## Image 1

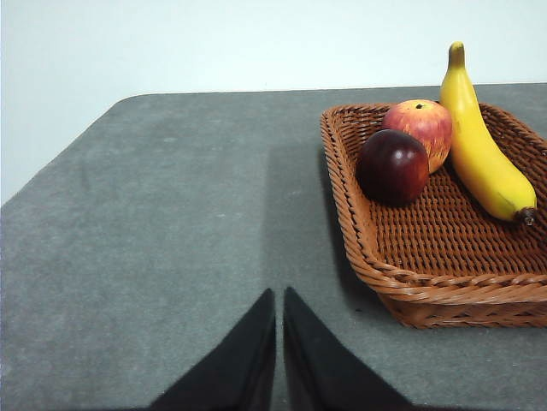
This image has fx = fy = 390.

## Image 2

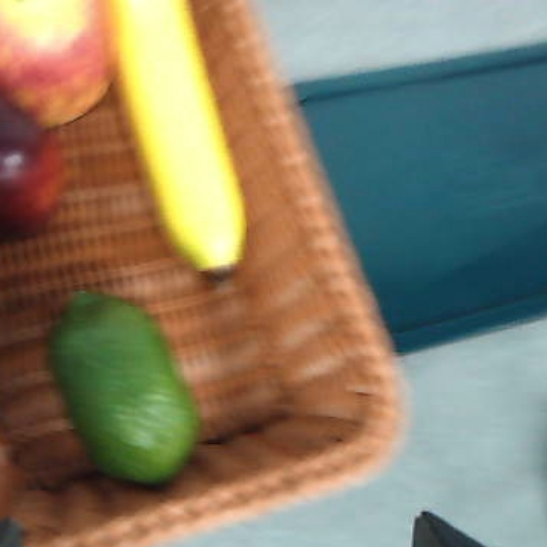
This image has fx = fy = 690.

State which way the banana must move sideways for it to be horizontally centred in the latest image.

Right.

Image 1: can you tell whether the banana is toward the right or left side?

Right.

